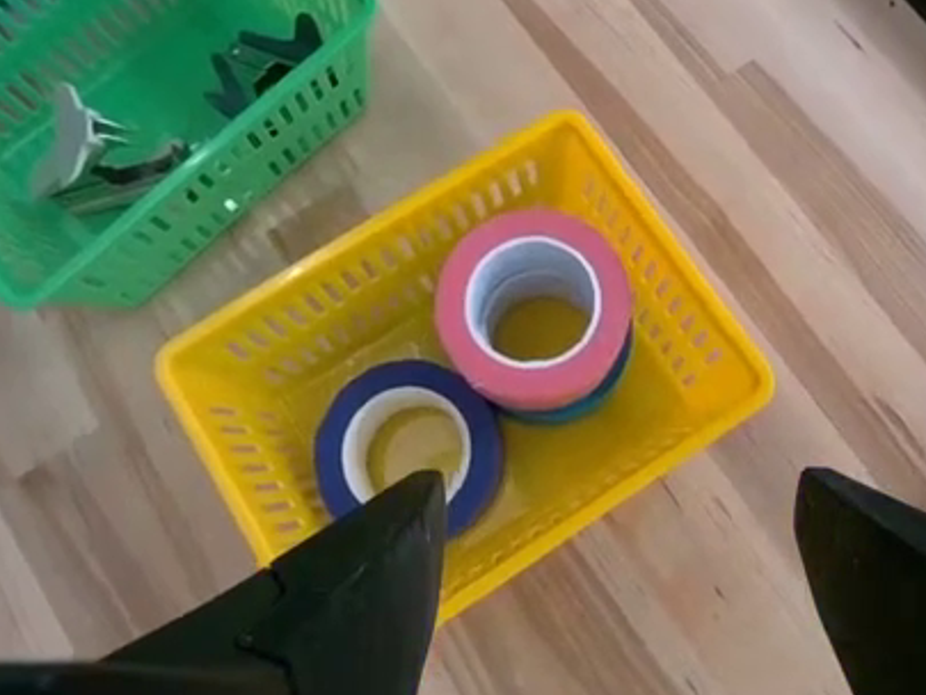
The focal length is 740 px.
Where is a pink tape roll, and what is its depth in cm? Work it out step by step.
Position in the image: (536, 254)
Edge pixels: (490, 220), (579, 398)
Span in pixels = √((579 - 490)² + (398 - 220)²) = 199 px
Actual span ≈ 6.3 cm
Distance from the camera = focal length × actual span / span in pixels = 740 × 6.3 / 199 = 23.4 cm
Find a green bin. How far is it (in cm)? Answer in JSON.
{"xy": [108, 26], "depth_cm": 28.8}
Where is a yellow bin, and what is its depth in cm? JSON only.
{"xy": [257, 366], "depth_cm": 24.7}
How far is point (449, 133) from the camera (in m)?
0.297
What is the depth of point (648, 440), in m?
0.262
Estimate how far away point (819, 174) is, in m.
0.294
